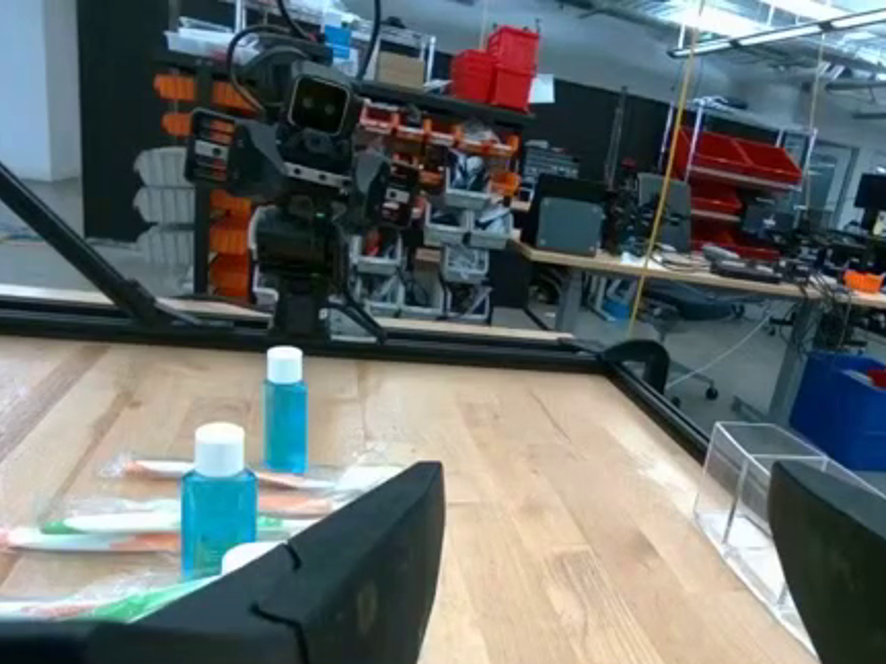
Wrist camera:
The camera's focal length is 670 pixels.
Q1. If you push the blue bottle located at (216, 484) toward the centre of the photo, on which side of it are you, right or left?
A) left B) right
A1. A)

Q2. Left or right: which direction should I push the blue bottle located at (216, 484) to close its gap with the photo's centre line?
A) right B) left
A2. A)

